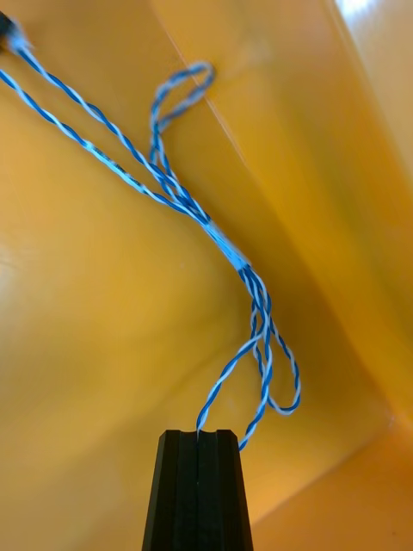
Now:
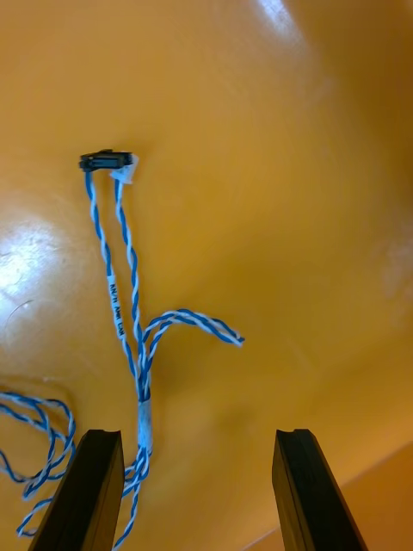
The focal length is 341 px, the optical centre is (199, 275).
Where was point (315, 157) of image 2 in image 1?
[173, 272]
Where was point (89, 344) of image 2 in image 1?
out of view
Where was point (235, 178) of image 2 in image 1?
[102, 282]
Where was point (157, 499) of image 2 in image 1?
out of view
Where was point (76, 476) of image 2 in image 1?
on the gripper
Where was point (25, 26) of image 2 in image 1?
out of view
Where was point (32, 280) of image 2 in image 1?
out of view
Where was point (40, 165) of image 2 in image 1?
out of view
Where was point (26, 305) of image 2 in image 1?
out of view
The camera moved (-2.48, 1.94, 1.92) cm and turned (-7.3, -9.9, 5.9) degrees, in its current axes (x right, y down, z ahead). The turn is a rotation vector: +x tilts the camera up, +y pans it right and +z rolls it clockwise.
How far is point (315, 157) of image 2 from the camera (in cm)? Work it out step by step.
Match in image 1: (173, 272)
Lens distortion: small
Corrected for the turn = (173, 272) rotated by (7.3, 9.9, -5.9) degrees = (230, 228)
Shift in x = 230 − 315 = -85 px
Pixels from centre = 230 − 199 = 31 px
Depth = (focal length × move right − pixels from centre × move ahead) ÷ shift = (341 × (-2.48) − 31 × 1.92) ÷ (-85) = (-845.68 − 59.52) ÷ (-85) = -905.2 ÷ (-85) = 10.6 cm
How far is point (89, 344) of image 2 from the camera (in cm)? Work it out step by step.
Match in image 1: out of view, so can't triangulate
Estimated depth ≈ 12.2 cm
